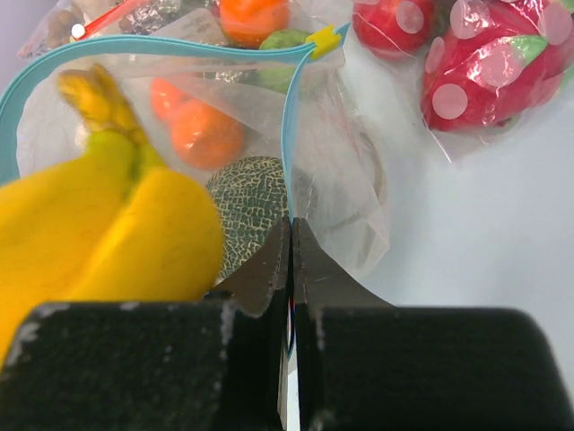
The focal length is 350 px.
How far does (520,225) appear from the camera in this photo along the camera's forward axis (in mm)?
260

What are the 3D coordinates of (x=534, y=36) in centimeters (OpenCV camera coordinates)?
(15.1, -11.2, 21.6)

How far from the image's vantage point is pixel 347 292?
8.8cm

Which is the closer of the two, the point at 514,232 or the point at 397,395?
the point at 397,395

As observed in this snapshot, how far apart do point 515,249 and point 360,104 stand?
195 mm

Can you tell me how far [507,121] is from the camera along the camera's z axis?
0.230 metres

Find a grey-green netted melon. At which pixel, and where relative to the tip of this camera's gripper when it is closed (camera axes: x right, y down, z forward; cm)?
(256, 202), offset (-2.3, -2.7, 9.6)

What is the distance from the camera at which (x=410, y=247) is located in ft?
0.949

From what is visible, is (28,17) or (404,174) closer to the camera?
(404,174)

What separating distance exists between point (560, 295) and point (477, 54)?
0.560ft

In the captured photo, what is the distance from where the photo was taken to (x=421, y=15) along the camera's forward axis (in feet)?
0.848

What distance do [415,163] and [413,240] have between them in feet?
0.243

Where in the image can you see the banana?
(99,233)

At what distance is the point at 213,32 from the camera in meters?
0.343

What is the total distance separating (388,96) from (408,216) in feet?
0.418

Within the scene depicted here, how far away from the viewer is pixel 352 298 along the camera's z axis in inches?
3.26

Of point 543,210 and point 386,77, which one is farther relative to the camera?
point 386,77

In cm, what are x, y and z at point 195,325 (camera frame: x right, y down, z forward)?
(-1.0, 1.1, 3.6)

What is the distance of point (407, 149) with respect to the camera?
12.88 inches
